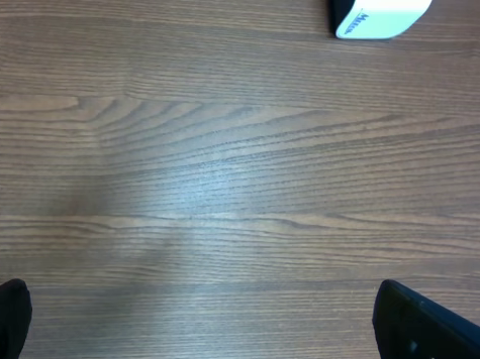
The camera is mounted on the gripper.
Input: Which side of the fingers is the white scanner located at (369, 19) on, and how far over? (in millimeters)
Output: 188 mm right
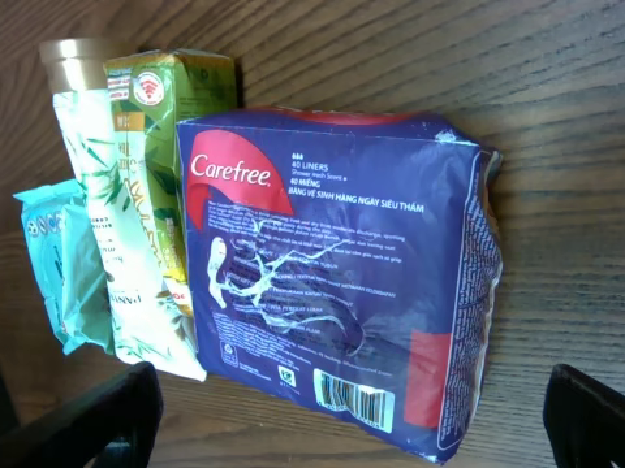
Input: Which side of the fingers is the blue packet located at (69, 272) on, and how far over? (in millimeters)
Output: 193 mm left
